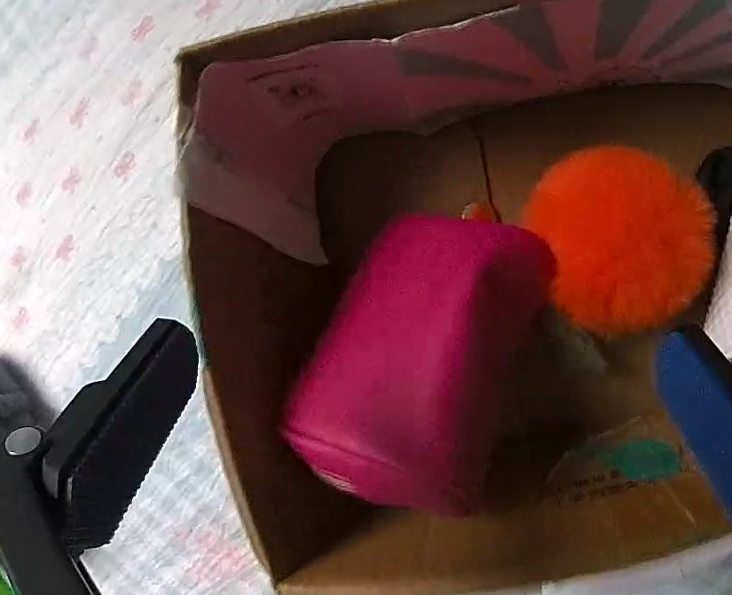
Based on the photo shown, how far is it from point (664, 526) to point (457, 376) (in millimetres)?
82

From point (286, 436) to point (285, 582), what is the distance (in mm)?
50

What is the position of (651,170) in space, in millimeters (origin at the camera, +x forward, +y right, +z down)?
(167, 99, -41)

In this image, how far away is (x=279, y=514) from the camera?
0.167 meters

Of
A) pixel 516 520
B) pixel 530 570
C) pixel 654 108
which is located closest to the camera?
pixel 530 570

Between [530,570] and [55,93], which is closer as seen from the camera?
[530,570]

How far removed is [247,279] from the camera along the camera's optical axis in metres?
0.175

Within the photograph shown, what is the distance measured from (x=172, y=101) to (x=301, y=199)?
10.3 cm

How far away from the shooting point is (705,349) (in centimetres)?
9.4

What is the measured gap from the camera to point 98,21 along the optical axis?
0.262 m

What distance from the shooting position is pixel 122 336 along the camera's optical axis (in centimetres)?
27.4

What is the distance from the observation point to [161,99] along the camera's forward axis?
257 millimetres

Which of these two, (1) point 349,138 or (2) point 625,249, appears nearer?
(2) point 625,249

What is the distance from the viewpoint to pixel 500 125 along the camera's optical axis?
22.1 centimetres

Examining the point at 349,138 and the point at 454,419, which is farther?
the point at 349,138

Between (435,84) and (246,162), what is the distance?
0.234 ft

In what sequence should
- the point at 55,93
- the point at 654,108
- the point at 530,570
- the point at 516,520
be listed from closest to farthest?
the point at 530,570 → the point at 516,520 → the point at 654,108 → the point at 55,93

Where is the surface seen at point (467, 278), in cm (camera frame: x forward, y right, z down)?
(17.4, 3.2, -0.6)

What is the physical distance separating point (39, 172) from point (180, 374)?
0.238 m

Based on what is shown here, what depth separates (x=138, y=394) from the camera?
99 mm

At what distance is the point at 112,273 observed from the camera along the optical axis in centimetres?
27.2

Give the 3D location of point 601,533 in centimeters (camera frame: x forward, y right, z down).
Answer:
(14.8, 6.8, 7.7)

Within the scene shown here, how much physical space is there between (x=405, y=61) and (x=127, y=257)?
18.5 cm
